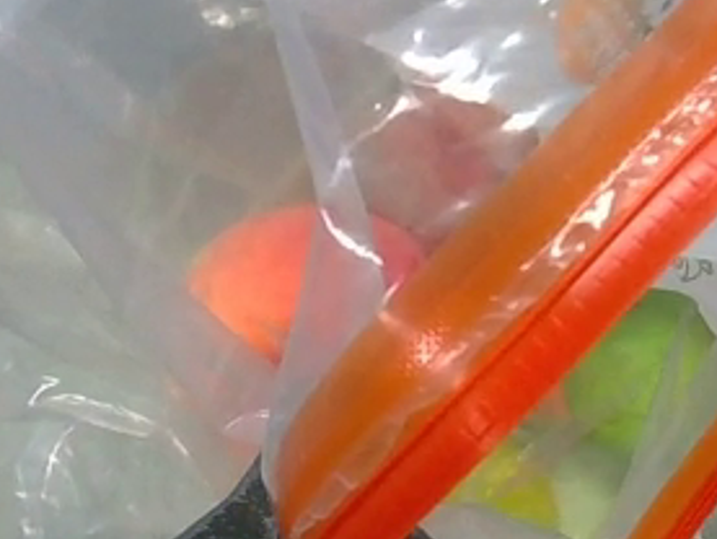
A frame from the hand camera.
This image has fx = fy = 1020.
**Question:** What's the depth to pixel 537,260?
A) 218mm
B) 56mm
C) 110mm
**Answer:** B) 56mm

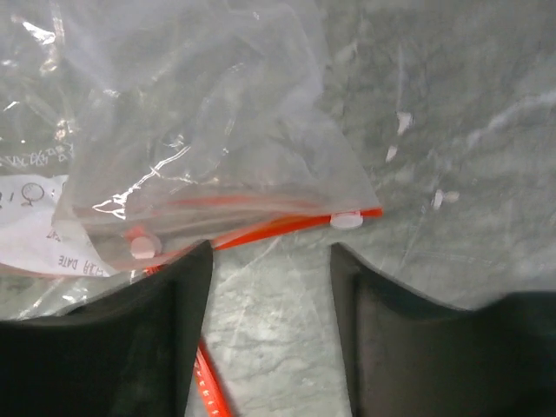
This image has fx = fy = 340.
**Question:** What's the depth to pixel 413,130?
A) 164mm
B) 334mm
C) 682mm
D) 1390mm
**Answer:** A) 164mm

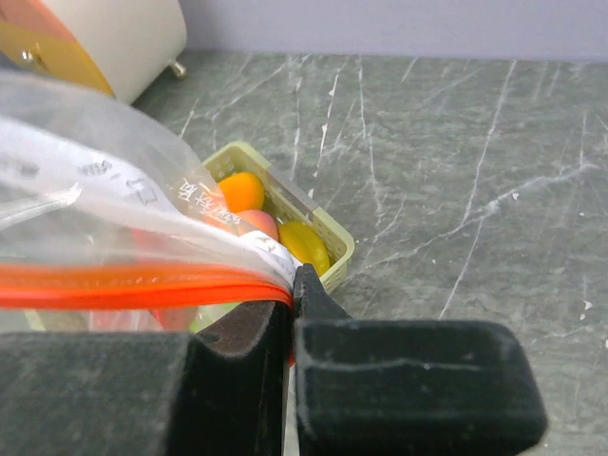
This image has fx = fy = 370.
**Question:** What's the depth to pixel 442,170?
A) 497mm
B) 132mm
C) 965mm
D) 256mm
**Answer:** A) 497mm

